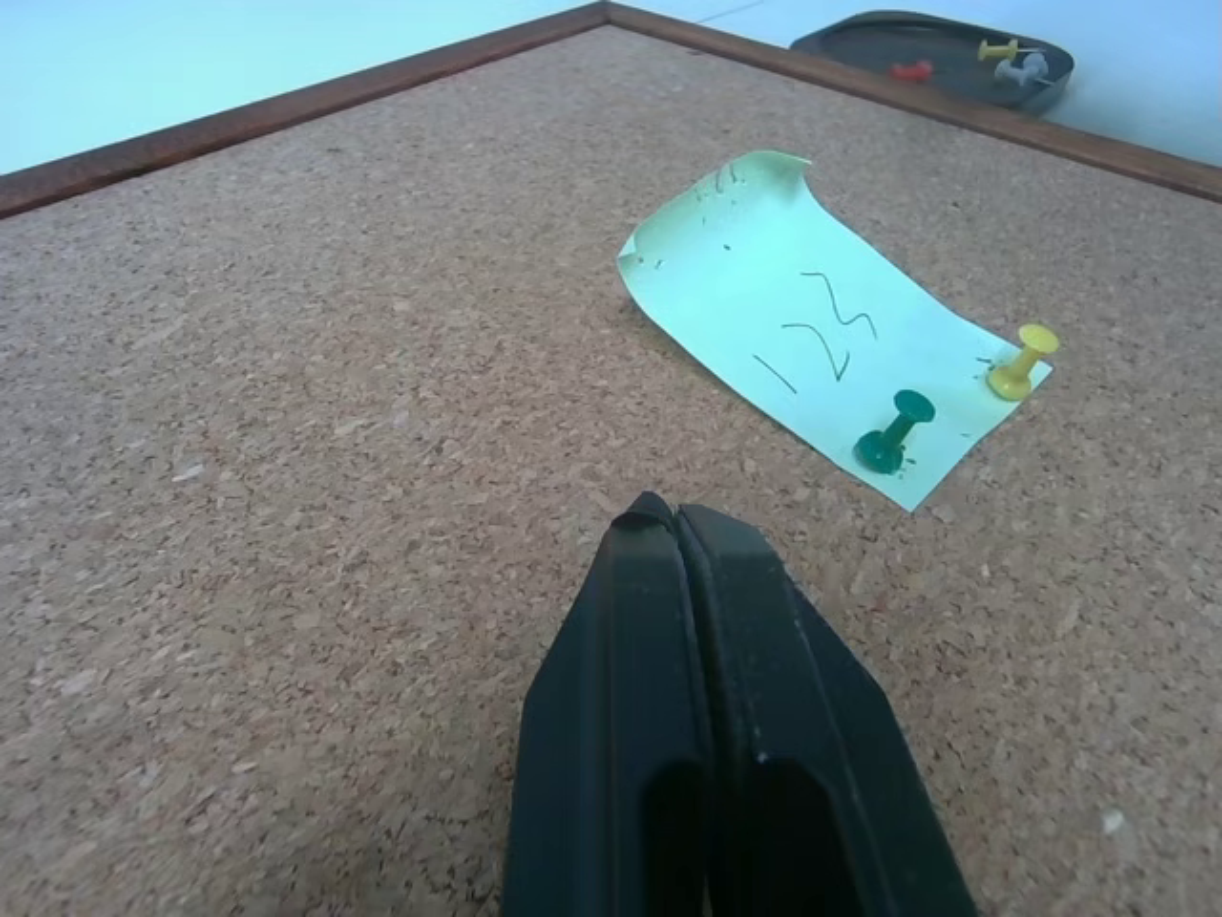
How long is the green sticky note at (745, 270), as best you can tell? 2.8 inches.
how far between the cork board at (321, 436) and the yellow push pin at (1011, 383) It's about 4.8 inches.
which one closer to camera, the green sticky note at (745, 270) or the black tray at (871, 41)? It looks like the green sticky note is nearer.
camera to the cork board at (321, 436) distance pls I'd say 4.9 inches.
